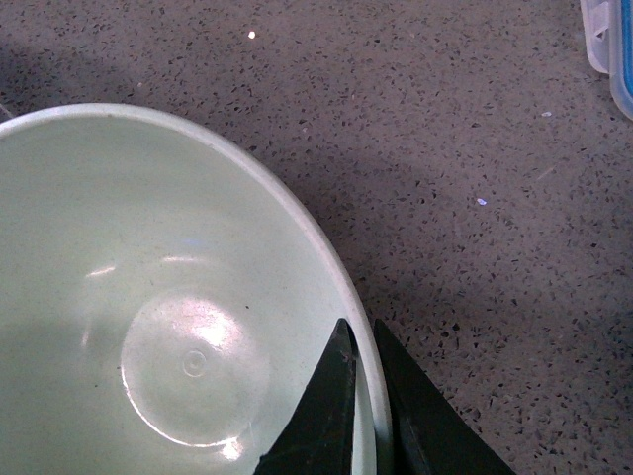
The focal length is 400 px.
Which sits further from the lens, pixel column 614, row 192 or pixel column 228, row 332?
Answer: Pixel column 614, row 192.
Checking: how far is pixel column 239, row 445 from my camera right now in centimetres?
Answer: About 12.7 centimeters.
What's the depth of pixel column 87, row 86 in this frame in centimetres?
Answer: About 17.7 centimeters.
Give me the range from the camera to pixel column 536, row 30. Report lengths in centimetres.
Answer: About 19.6 centimeters.
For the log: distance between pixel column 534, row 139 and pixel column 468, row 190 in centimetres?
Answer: About 4.3 centimeters.
